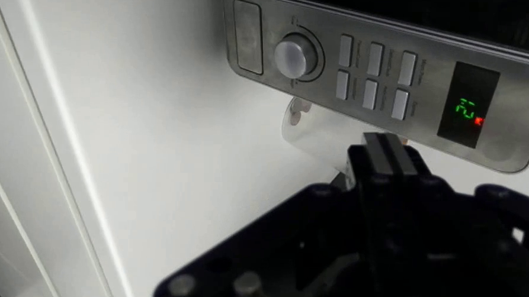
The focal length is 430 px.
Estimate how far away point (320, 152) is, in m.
0.53
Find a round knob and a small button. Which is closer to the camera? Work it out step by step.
Round knob: at (296, 57), depth ~ 28.9 cm
Small button: at (375, 54), depth ~ 26.2 cm
Comparison: 26.2 < 28.9
Answer: small button
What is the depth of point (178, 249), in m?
0.40
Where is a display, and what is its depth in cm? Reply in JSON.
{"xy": [475, 79], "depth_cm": 23.4}
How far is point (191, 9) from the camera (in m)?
0.31
